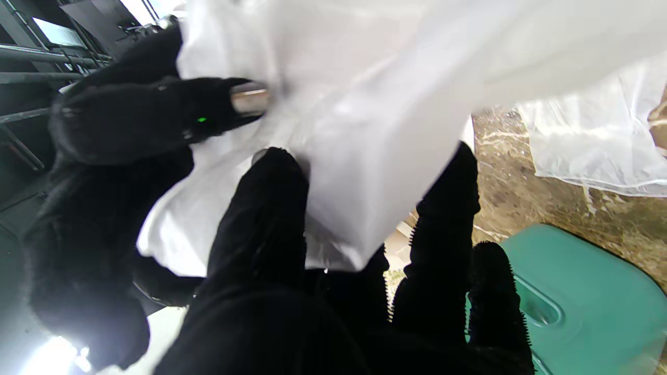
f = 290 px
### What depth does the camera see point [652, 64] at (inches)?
7.2 inches

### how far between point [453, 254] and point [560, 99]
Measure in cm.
23.3 centimeters

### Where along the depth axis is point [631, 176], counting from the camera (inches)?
9.0 inches

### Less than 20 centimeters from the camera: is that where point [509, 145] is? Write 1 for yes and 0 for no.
0

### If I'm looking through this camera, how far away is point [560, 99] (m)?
0.248 meters

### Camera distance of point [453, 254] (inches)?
4.2 inches

